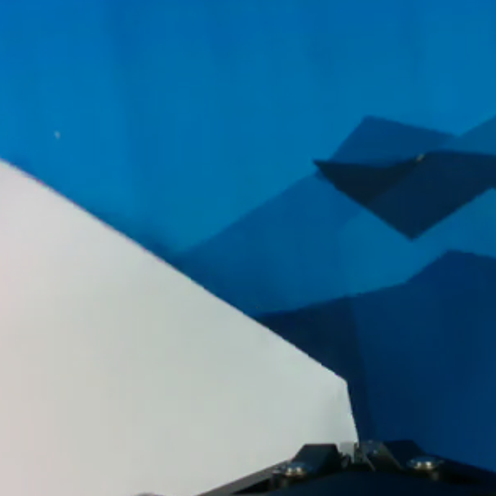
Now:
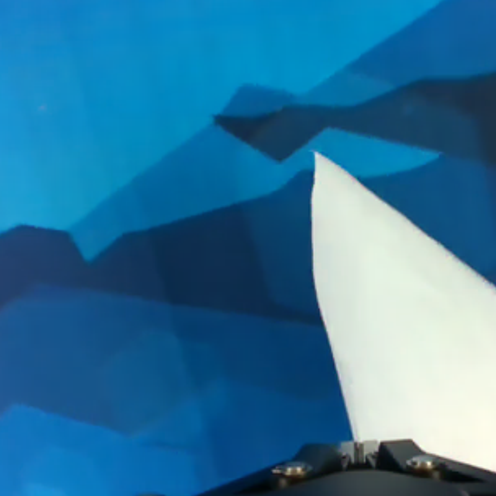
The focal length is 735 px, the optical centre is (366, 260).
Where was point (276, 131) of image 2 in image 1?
[412, 190]
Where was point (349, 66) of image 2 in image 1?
out of view
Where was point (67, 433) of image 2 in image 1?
out of view
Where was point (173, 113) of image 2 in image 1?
[263, 155]
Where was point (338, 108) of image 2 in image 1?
out of view
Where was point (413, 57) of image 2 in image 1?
out of view
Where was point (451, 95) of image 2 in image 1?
out of view
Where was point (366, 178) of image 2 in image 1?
out of view
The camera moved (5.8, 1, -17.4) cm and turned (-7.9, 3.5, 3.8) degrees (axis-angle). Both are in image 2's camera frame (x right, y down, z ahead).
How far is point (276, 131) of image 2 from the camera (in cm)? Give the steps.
Match in image 1: (412, 190)
Lens distortion: small
Corrected for the turn = (412, 190) rotated by (7.9, -3.5, -3.8) degrees = (359, 84)
Disparity in x = 359 - 276 = 83 px
Pixels from centre = 359 - 366 = -7 px
Depth = (focal length * move right - pixels from centre * move ahead) / disparity = (735 * 5.8 - (-7) * (-17.4)) / 83 = (4263 - 121.8) / 83 = 4141.2 / 83 = 49.9 cm
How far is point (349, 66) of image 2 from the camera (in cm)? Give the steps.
Match in image 1: out of view, so can't triangulate
Depth: about 49.0 cm
